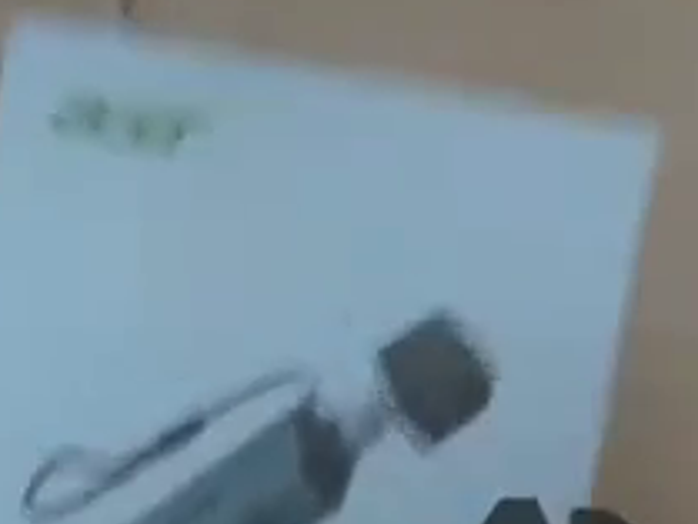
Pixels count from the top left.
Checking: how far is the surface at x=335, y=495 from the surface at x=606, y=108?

62 mm

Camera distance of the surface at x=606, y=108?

146 mm

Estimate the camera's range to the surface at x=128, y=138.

154 mm

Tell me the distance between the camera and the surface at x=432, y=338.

137 mm

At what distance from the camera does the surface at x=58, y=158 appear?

155 mm

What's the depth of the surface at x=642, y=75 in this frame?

146 mm

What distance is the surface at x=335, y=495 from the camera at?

133 mm

